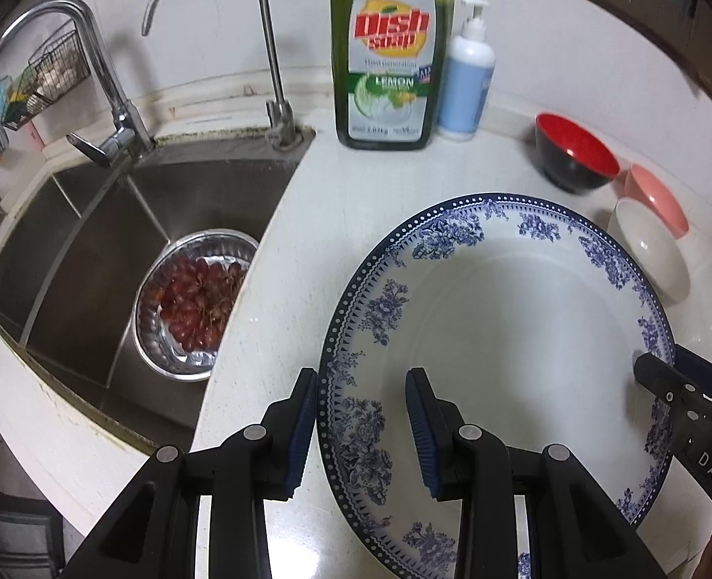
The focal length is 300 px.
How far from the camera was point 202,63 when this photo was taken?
306 mm

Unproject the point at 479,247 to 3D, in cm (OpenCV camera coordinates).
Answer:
(6.3, -2.2, 14.4)

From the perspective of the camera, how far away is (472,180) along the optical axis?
279 mm

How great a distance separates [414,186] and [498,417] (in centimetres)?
21.7

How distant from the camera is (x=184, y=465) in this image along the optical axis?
6.4cm

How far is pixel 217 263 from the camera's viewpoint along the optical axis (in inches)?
15.34

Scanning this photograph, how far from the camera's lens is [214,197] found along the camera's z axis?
1.270 feet

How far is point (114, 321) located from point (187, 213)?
8.65 inches

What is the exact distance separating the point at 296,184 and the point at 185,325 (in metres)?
0.226

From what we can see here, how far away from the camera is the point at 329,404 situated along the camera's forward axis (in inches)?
4.22

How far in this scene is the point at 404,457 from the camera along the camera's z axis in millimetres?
102

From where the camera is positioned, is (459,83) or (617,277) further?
(459,83)

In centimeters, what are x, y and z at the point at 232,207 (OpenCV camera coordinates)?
(-17.9, -12.0, 40.1)

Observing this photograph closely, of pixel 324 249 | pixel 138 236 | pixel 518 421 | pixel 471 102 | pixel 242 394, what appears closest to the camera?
pixel 518 421

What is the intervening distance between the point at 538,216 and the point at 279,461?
0.170 m

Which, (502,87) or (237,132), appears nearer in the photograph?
(502,87)

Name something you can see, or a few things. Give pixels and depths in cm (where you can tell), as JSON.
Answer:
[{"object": "white pump bottle", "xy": [467, 89], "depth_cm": 24.9}, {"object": "steel sink", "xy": [96, 241]}, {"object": "green dish soap bottle", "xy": [386, 59], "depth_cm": 20.3}]

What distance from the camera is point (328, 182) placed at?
27.4cm
